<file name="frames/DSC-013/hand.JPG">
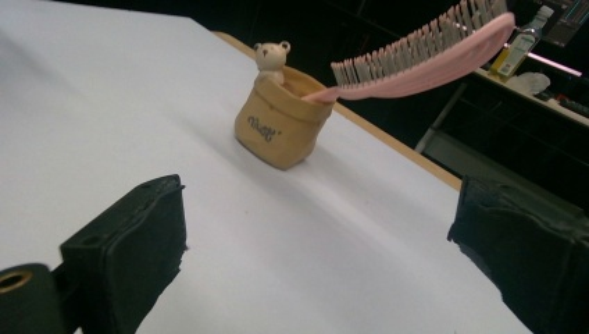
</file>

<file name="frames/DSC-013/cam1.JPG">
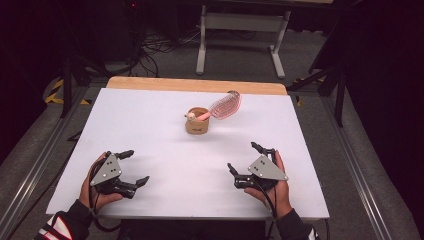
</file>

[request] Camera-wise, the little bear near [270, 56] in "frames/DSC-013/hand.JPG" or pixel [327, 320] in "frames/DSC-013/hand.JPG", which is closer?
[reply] pixel [327, 320] in "frames/DSC-013/hand.JPG"
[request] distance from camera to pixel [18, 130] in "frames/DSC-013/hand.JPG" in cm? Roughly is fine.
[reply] 22
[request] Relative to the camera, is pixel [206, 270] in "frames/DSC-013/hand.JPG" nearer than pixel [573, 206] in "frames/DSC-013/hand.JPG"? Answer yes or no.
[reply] Yes
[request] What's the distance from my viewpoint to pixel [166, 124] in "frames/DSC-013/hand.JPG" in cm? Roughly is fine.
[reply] 29
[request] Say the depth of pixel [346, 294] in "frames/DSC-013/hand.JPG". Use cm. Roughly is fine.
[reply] 21
